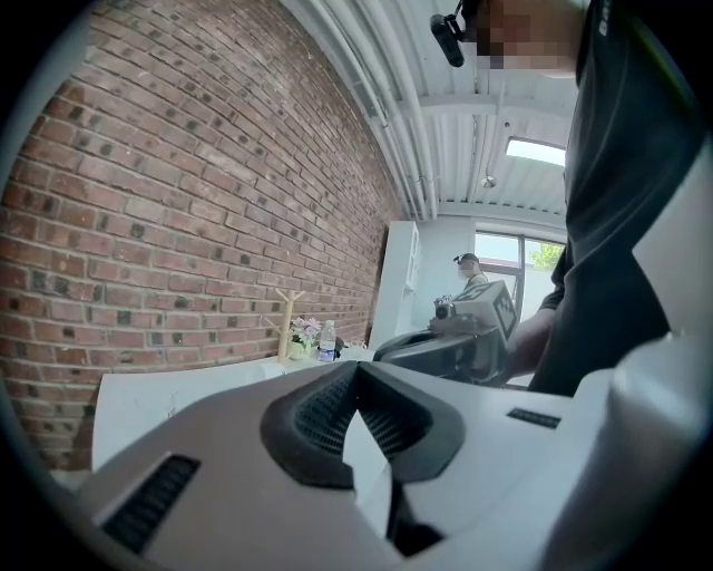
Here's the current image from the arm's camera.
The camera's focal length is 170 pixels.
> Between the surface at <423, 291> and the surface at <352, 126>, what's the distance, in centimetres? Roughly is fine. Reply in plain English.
The surface at <352, 126> lies at a distance from the surface at <423, 291> of about 248 cm.
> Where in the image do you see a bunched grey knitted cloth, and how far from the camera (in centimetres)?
This photo doesn't show any bunched grey knitted cloth.
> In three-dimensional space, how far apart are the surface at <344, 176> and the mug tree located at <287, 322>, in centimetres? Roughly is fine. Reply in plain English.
Taking depth into account, the surface at <344, 176> and the mug tree located at <287, 322> are 103 cm apart.
